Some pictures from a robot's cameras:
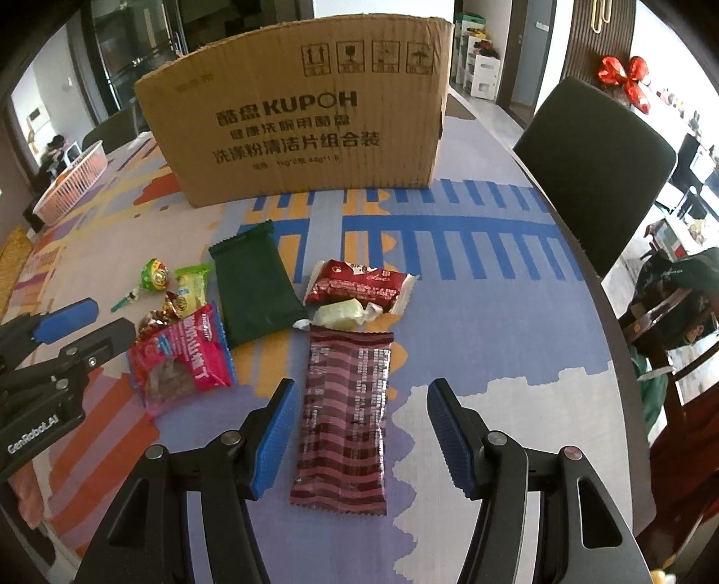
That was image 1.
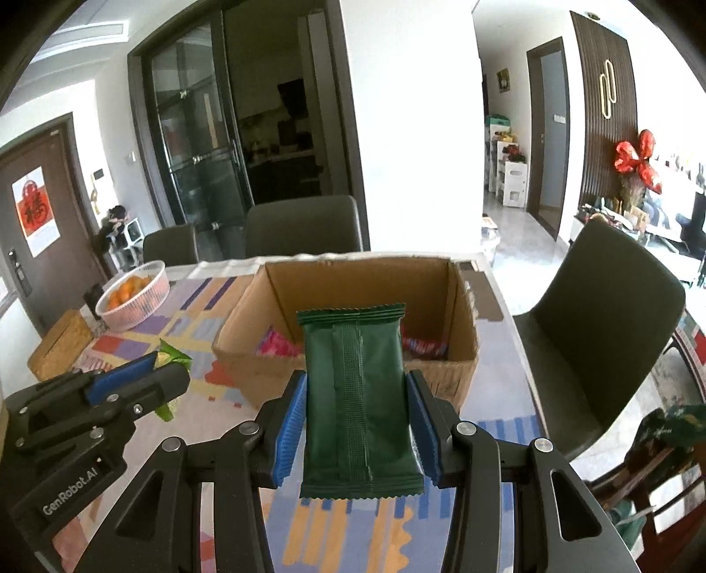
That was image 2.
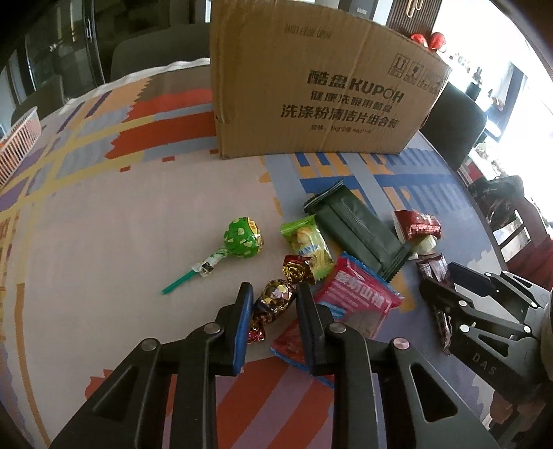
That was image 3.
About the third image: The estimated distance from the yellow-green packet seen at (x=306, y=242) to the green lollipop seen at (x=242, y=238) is 4.2 cm.
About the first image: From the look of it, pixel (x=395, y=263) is 18.2 cm from the camera.
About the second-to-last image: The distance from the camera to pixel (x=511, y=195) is 284.9 cm.
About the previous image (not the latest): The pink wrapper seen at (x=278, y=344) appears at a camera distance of 33.0 cm.
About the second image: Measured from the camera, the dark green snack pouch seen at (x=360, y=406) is 10.6 cm away.
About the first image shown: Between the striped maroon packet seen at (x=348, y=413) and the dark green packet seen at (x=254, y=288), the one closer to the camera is the striped maroon packet.
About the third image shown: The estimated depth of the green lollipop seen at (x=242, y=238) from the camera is 12.8 cm.
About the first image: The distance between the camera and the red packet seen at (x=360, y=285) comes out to 15.2 cm.
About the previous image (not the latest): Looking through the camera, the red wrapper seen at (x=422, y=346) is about 33.1 cm away.
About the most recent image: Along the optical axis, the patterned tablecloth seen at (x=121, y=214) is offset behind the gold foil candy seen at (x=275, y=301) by 3.7 cm.
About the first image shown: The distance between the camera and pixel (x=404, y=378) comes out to 14.4 cm.
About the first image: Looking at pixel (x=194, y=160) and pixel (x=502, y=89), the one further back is pixel (x=502, y=89).
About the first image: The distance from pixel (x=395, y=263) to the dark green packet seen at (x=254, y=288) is 9.3 cm.
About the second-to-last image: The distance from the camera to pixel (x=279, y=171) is 303.6 cm.
